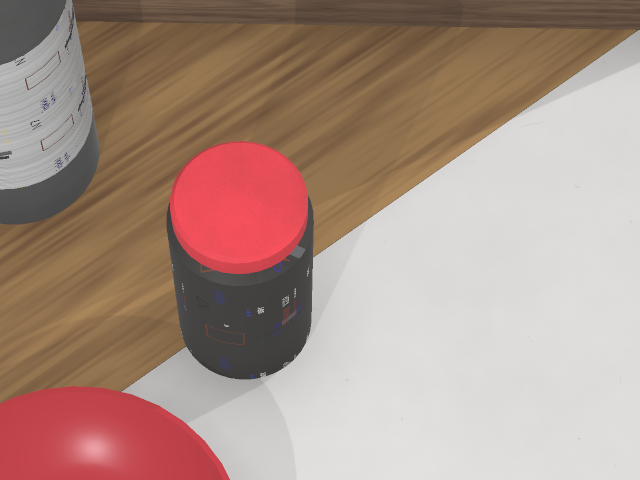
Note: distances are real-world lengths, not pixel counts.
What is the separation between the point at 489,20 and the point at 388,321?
0.631 ft

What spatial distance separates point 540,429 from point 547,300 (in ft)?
0.238

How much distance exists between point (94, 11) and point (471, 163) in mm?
228

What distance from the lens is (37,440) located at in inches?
35.19

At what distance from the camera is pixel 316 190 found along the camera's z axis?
3.212ft

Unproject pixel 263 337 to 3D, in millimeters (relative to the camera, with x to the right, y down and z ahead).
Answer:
(-27, 47, 879)

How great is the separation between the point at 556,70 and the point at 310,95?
0.139 m

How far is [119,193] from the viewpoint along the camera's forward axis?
97.7 cm

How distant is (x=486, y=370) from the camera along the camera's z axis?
93.4cm

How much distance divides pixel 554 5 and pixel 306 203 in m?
0.258

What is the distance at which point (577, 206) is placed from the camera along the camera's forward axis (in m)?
0.978

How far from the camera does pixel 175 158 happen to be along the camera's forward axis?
0.987 meters

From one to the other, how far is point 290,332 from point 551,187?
0.183 m

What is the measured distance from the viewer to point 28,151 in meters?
0.904

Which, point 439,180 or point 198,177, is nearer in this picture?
point 198,177

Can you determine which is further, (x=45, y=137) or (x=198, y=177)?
(x=45, y=137)

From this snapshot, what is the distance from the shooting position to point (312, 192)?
0.978 metres

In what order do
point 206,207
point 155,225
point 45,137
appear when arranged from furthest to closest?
point 155,225, point 45,137, point 206,207

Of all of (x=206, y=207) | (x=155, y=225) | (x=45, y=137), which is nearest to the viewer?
(x=206, y=207)

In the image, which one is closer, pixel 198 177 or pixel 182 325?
pixel 198 177

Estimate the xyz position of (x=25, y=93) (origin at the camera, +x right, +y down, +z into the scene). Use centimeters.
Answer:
(-14.0, -7.0, 85.9)

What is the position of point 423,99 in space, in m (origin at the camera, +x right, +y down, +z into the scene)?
(0.058, -0.078, 1.006)

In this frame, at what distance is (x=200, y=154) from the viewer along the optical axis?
830 millimetres
